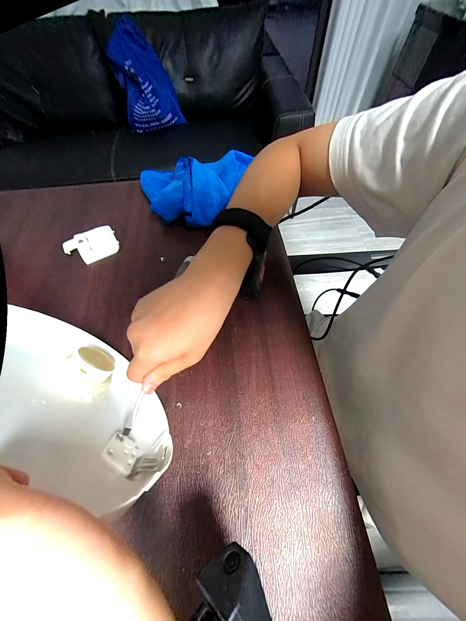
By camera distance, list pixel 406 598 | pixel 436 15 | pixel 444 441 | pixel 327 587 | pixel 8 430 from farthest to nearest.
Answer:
pixel 436 15
pixel 406 598
pixel 327 587
pixel 444 441
pixel 8 430

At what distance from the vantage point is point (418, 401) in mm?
198

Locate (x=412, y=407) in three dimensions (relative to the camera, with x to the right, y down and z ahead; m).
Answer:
(0.161, 0.087, 0.205)

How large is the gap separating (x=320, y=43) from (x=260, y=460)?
2.772 meters

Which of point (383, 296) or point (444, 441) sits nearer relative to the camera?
point (444, 441)

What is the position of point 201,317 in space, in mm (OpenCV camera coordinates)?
(-27, 6, 195)

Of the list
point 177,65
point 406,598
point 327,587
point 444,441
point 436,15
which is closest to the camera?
point 444,441

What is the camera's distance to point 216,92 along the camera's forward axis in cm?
125.3

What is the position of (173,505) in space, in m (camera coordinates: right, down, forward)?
(-0.057, 0.190, 0.222)

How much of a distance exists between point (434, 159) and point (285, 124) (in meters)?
1.119

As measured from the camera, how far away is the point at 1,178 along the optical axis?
130.0 cm

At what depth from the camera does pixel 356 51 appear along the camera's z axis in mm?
1426

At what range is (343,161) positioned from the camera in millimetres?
244

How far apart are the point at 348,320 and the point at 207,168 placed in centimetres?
35.9

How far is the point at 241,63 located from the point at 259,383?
1.547 m

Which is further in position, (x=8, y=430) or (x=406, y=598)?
(x=406, y=598)

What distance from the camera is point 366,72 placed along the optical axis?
4.908 feet

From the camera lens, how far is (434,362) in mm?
181

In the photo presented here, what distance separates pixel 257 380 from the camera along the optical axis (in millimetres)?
278

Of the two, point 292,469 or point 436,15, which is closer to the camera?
point 292,469

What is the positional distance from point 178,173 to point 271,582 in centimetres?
56.8

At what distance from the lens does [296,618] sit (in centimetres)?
18.6

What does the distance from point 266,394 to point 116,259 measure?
32.1 cm
